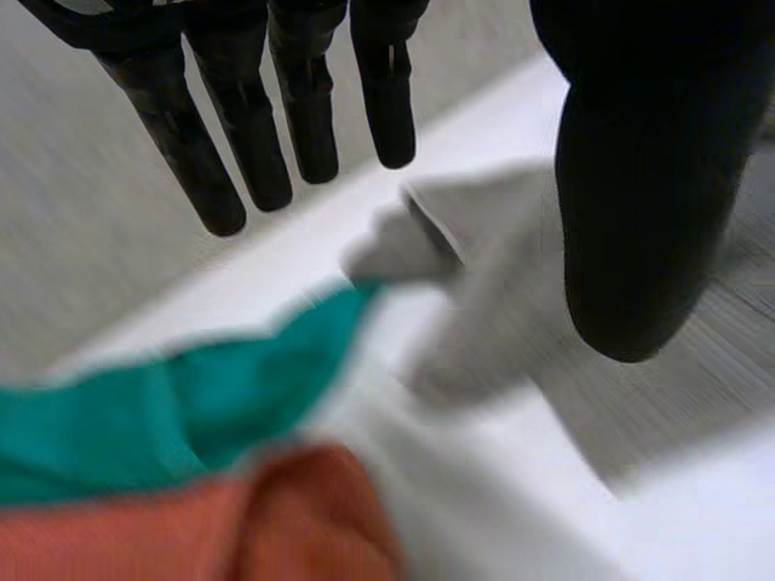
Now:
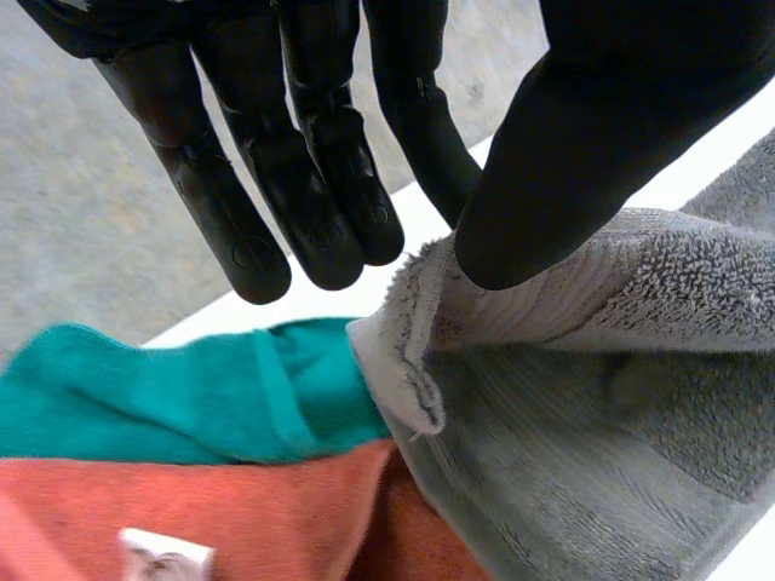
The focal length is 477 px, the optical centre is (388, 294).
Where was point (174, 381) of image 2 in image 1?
[52, 423]
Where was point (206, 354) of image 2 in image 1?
[93, 389]
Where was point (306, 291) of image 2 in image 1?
[216, 314]
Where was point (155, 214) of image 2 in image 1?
[45, 245]
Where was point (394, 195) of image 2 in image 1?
[306, 212]
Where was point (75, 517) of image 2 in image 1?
out of view
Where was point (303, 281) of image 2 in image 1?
[212, 305]
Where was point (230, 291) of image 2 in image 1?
[138, 321]
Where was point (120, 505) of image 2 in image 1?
out of view
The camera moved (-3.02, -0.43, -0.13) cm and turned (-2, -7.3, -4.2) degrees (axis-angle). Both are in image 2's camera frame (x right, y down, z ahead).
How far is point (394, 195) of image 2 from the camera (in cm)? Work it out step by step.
Match in image 1: (306, 212)
Lens distortion: small
Without the rotation = (306, 212) rotated by (2, 7.3, 4.2) degrees = (374, 192)
Shift in x = 374 − 394 = -20 px
Pixels from centre = 374 − 388 = -14 px
Depth = (focal length × move right − pixels from centre × move ahead) ÷ shift = (477 × (-3.02) − (-14) × (-0.13)) ÷ (-20) = (-1440.54 − 1.82) ÷ (-20) = -1442.36 ÷ (-20) = 72.1 cm
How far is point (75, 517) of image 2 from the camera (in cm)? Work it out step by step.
Match in image 1: out of view, so can't triangulate
Depth by eye ≈ 23.5 cm
